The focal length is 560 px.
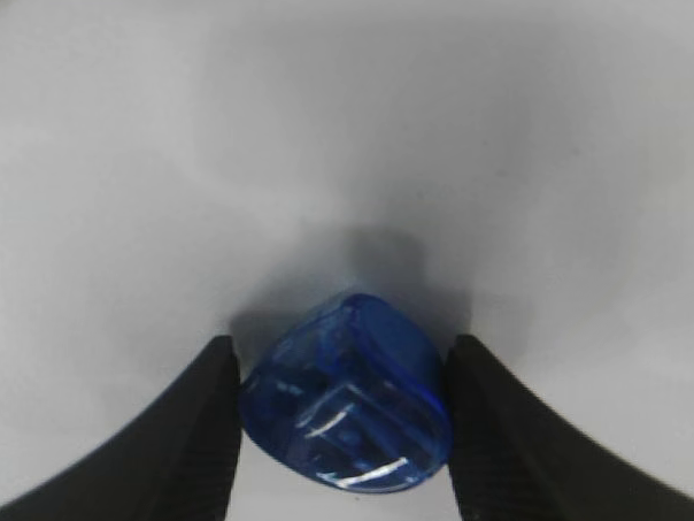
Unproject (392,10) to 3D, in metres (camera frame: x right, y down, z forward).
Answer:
(0.007, -0.038, 0.085)

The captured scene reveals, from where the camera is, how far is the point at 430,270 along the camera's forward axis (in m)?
0.110

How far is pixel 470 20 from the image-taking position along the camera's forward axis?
0.086 m

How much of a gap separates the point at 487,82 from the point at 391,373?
0.173ft

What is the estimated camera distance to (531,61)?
0.089 meters

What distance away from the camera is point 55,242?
0.353 feet

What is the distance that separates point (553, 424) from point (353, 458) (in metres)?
0.041

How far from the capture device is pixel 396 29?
86 millimetres

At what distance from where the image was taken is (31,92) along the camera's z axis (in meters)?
0.092

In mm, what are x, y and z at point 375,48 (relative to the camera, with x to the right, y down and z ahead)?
(4, -33, 88)

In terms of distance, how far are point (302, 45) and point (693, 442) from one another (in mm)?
125

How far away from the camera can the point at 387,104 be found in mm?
93

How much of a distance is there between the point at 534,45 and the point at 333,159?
0.037 metres

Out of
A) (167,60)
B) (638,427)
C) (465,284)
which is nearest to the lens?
(167,60)

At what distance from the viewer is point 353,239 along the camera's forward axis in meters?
0.107

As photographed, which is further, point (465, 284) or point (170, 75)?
point (465, 284)

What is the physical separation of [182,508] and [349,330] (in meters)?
0.039

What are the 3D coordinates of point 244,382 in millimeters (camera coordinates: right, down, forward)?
(-20, 24, 112)

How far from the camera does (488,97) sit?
0.092m

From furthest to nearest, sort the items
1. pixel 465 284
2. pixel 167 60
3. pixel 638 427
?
pixel 638 427, pixel 465 284, pixel 167 60

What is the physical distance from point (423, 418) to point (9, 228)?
8.5 centimetres

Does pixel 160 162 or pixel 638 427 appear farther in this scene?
pixel 638 427

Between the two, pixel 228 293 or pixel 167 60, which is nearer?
pixel 167 60
